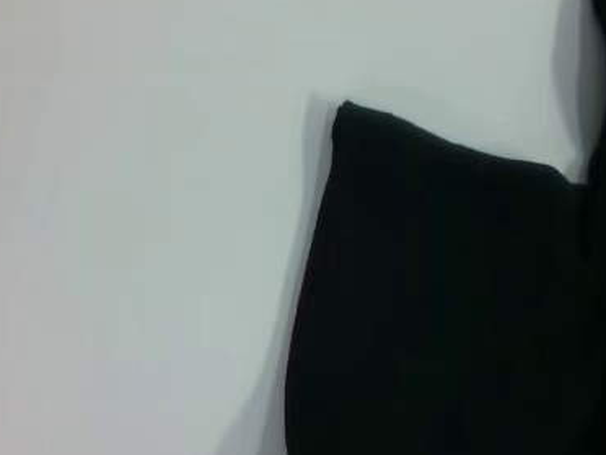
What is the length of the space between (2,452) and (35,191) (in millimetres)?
58

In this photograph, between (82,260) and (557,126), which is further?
(557,126)

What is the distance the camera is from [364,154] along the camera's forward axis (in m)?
0.257

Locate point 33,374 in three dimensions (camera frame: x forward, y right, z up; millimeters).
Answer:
(219, -60, -33)

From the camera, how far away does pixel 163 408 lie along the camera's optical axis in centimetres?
22.7

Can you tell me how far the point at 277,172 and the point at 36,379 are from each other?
0.249ft

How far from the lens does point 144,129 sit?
234 mm

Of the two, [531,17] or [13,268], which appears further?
[531,17]

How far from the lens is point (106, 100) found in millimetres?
232

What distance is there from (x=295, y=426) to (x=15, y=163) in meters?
0.090

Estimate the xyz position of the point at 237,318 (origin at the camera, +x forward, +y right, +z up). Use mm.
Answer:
(236, -16, -22)

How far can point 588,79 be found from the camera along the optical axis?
30.0 centimetres

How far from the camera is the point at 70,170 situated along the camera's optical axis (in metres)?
0.227

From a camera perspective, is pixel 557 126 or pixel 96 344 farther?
pixel 557 126

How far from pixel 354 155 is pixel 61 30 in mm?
78

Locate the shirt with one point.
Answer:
(435, 351)

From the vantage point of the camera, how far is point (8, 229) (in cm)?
22.2

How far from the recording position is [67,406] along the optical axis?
8.67 inches
